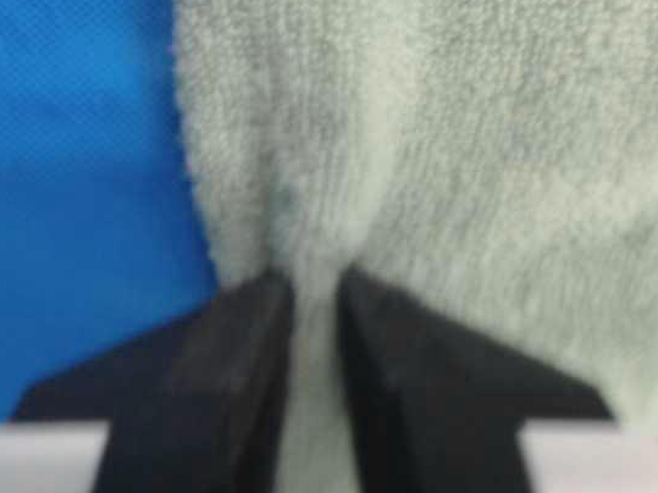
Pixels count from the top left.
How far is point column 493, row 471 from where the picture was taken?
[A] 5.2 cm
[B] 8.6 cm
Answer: [B]
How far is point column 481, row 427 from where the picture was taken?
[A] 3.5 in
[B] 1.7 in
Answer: [A]
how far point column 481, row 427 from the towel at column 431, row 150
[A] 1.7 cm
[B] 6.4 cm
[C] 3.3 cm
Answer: [B]
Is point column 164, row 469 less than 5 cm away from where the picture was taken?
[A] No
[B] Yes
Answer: [A]
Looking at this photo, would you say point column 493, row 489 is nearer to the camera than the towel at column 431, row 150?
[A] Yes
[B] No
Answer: [A]
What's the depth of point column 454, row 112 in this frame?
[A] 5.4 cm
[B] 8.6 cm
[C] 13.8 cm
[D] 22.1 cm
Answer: [C]
